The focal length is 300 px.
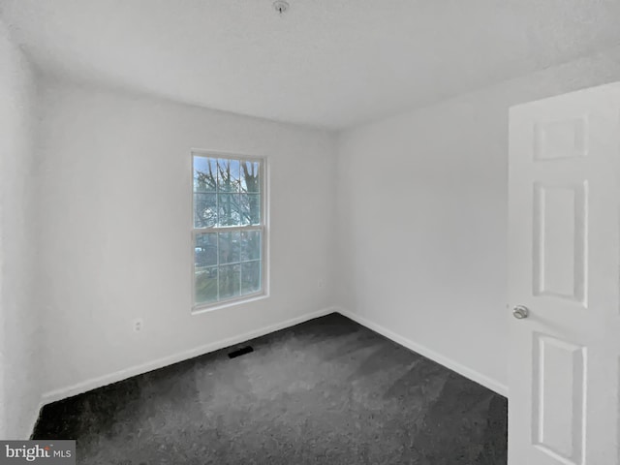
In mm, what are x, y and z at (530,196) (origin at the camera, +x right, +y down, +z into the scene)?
(1082, -178, 1458)

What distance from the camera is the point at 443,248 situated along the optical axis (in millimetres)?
2660

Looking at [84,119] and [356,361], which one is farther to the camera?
[356,361]

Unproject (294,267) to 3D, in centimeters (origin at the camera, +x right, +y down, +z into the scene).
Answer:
(-19, 42, 353)

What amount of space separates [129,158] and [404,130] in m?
2.48

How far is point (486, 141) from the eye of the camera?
229 centimetres

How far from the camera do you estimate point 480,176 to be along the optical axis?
2348 millimetres

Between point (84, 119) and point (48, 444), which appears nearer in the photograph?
point (48, 444)

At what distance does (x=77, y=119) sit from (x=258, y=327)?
2460 mm

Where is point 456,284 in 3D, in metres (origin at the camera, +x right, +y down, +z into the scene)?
(1.27, 0.45, 2.57)

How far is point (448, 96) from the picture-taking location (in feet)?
8.07

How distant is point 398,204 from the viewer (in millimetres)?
3043

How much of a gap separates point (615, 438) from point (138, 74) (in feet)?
10.5

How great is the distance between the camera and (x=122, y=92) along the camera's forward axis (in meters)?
2.35

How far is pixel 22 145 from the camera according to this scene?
174cm

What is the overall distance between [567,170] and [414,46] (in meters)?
1.01

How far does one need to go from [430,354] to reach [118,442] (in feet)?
8.23

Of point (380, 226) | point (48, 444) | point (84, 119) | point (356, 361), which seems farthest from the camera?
point (380, 226)

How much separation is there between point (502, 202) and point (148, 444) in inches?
113

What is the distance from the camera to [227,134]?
9.59 feet

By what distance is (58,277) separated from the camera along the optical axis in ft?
7.18

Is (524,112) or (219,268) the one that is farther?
(219,268)

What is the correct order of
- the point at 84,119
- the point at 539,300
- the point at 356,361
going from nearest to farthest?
the point at 539,300 < the point at 84,119 < the point at 356,361
